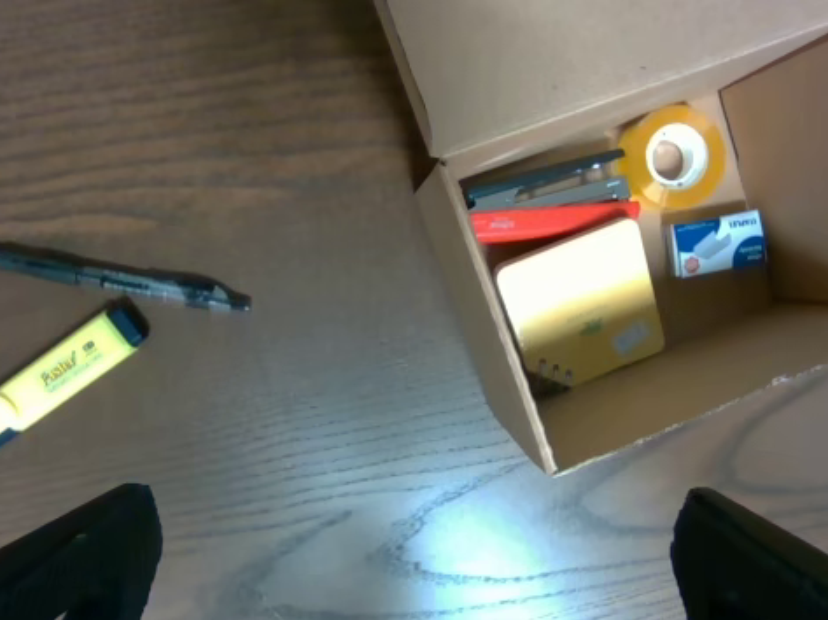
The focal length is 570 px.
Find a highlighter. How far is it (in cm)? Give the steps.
Position in the image: (105, 340)
Endpoints: (28, 366), (57, 406)
Span in pixels = √((57 - 28)² + (406 - 366)²) = 49 px
Real span ≈ 2.5 cm
Distance = focal length · real span / span in pixels = 570 · 2.5 / 49 = 29.1 cm
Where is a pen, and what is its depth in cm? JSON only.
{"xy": [200, 291], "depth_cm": 30.1}
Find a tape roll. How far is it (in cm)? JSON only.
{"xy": [674, 163], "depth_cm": 31.6}
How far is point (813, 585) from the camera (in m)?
0.06
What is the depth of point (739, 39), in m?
0.22
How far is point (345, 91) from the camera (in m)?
0.31
